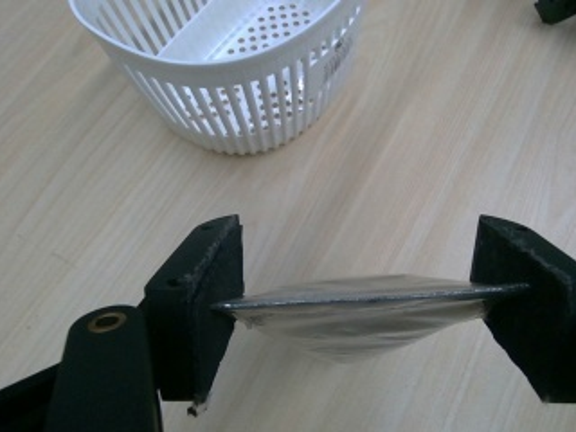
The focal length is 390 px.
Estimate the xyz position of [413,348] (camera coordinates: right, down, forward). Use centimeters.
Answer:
(7.3, 7.7, 22.1)

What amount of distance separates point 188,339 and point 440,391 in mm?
192

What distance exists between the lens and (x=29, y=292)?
0.818ft

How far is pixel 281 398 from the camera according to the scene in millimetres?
220

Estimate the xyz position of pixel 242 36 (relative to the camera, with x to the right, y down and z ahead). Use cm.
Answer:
(-3.3, -13.2, 29.1)

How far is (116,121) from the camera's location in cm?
28.1

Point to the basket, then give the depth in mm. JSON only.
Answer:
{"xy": [240, 81], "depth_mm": 181}

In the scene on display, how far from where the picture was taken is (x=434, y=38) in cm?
28.5

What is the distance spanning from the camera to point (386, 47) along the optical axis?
0.936 ft

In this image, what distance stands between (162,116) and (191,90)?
53 mm

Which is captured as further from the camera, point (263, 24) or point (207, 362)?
point (263, 24)

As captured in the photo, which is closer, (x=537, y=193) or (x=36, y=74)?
(x=537, y=193)

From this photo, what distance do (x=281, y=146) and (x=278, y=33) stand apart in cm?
9.2

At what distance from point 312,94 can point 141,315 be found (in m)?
0.178

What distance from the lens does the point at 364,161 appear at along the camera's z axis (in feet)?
0.849

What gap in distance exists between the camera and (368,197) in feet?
0.823

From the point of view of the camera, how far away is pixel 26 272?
0.253 meters

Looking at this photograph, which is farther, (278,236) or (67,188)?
(67,188)
